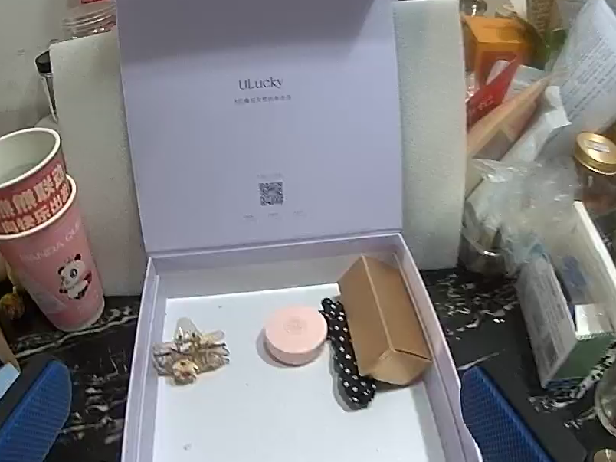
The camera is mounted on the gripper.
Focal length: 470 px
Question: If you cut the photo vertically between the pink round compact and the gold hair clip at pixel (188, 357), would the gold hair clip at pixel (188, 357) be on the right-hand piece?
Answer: No

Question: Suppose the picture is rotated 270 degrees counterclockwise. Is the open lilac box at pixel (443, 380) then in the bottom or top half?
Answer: Bottom

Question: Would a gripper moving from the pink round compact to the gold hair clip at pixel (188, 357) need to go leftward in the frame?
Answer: Yes

